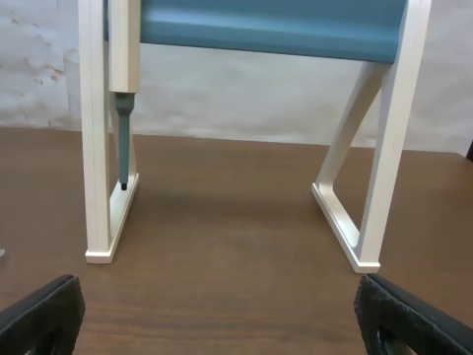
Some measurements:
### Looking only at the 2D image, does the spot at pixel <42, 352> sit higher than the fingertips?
no

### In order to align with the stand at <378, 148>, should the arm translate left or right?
right

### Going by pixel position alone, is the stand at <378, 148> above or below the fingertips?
above

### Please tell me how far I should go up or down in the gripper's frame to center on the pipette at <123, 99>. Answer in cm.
up 0.9

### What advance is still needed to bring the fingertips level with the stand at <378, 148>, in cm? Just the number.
21.8

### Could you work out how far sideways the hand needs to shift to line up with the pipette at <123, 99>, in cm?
left 8.3

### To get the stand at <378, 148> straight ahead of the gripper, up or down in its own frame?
down

